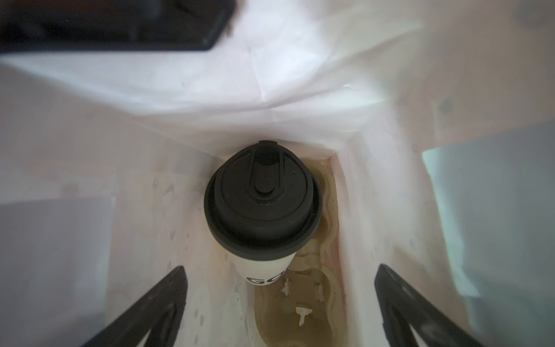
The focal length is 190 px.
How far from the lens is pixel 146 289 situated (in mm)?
103

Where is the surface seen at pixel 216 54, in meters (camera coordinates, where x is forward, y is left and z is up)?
(0.060, 0.019, 0.033)

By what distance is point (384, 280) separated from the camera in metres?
0.094

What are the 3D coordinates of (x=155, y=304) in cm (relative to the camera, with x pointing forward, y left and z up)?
(7.6, 4.8, -5.0)

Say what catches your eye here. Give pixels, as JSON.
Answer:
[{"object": "white paper cup", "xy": [261, 267]}]

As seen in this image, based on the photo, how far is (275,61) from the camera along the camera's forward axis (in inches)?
2.48

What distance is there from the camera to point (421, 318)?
69mm

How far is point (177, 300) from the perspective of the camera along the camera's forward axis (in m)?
0.090

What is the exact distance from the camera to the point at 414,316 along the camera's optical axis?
7.3 cm

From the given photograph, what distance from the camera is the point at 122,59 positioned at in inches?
2.27

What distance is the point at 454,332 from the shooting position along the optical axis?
0.060 metres
